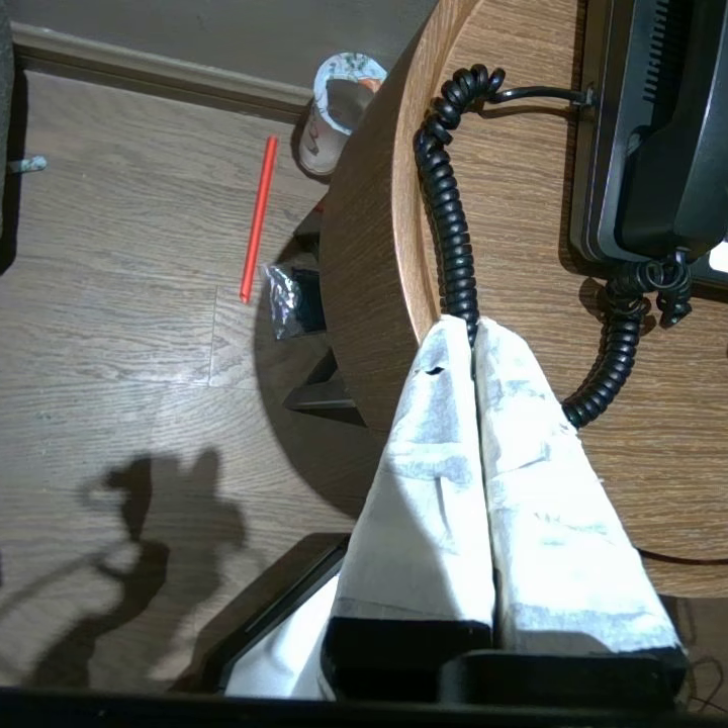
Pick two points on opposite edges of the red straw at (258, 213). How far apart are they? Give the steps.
Physical size ≈ 24.1 cm
Endpoints: (243, 301), (273, 135)
Apparent size = √((273 − 243)² + (301 − 135)²) = 169 px
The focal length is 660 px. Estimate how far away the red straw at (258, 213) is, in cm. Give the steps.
Depth = focal length × physical size ÷ apparent size = 660 × 24.1 ÷ 169 = 94.1 cm
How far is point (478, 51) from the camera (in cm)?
33.7
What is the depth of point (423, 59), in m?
0.322
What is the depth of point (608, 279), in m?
0.355
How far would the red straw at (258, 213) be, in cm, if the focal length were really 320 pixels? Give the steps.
Depth = focal length × physical size ÷ apparent size = 320 × 24.1 ÷ 169 = 45.6 cm
